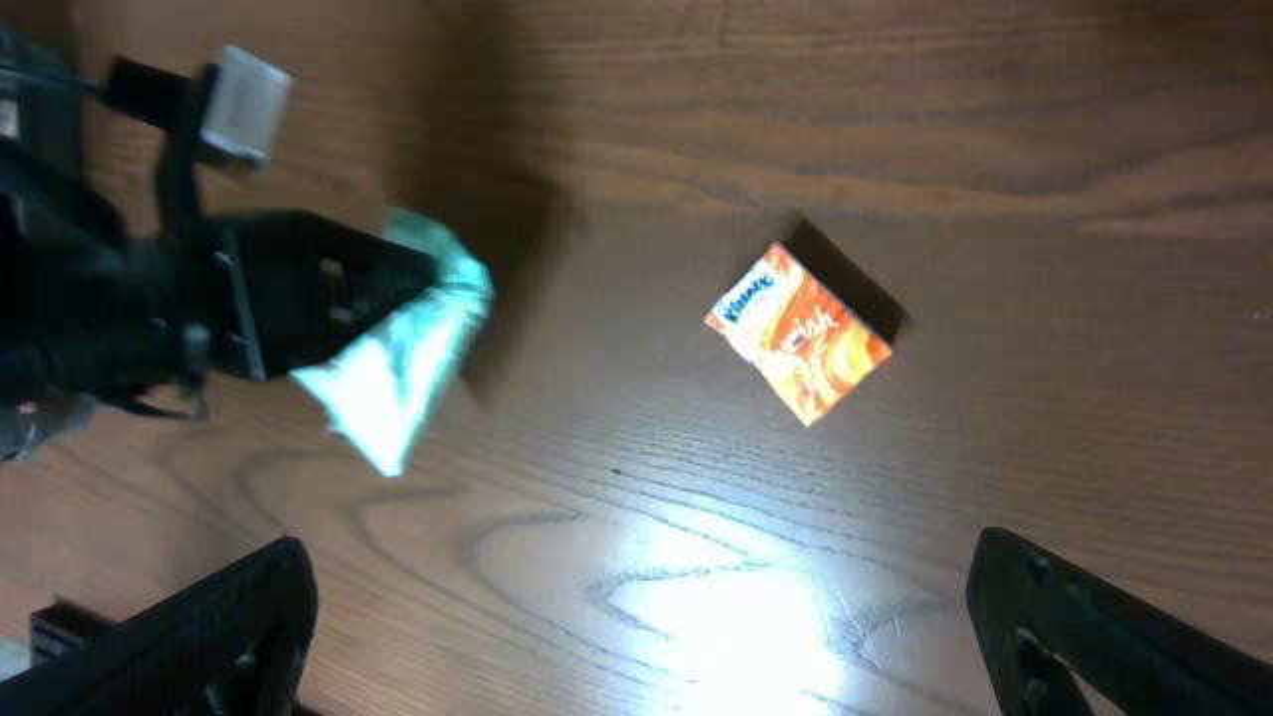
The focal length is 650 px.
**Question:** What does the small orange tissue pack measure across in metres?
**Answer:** roughly 0.047 metres

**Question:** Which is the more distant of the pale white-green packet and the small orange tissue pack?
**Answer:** the pale white-green packet

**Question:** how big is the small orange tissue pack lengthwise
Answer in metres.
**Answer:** roughly 0.069 metres

